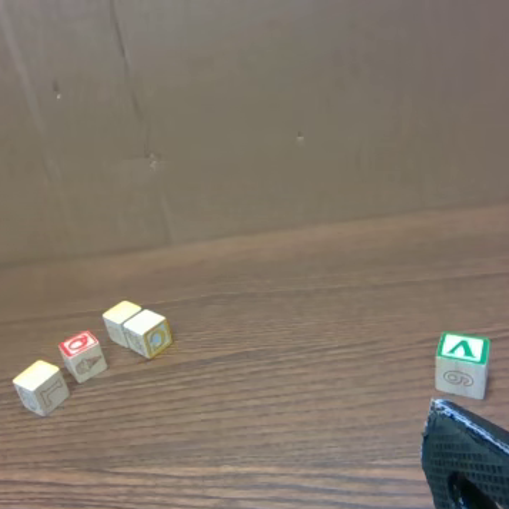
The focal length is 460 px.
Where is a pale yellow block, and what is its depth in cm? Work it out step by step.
Pixel: (117, 315)
Edges: (113, 339), (125, 301)
Span in pixels = √((125 − 113)² + (339 − 301)²) = 40 px
Physical span ≈ 3.9 cm
Distance from the camera = focal length × physical span ÷ span in pixels = 460 × 3.9 ÷ 40 = 44.9 cm
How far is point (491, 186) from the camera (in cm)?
56.0
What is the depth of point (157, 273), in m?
0.587
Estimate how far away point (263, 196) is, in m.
0.613
